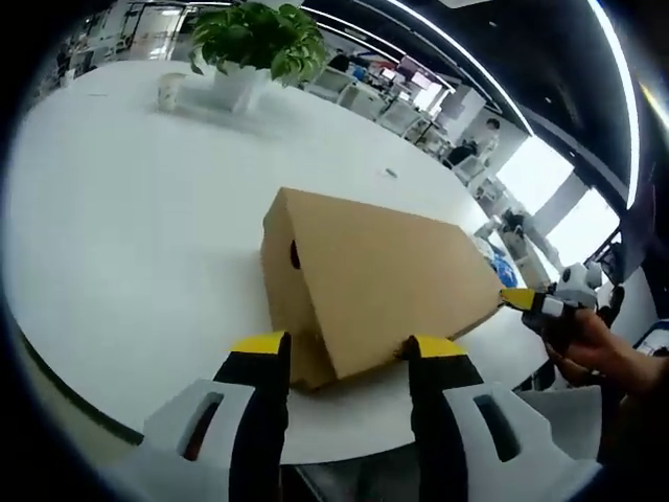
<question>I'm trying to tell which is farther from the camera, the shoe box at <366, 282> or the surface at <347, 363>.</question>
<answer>Probably the shoe box at <366, 282>.</answer>
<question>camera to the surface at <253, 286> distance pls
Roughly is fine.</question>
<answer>I'd say 21 centimetres.</answer>
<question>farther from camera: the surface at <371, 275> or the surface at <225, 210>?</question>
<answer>Probably the surface at <225, 210>.</answer>
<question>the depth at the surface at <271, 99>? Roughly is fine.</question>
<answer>The camera is 59 centimetres from the surface at <271, 99>.</answer>
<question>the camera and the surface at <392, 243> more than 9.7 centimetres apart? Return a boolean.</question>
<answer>true</answer>
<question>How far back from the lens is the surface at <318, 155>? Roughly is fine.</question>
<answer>Looks like 45 centimetres.</answer>
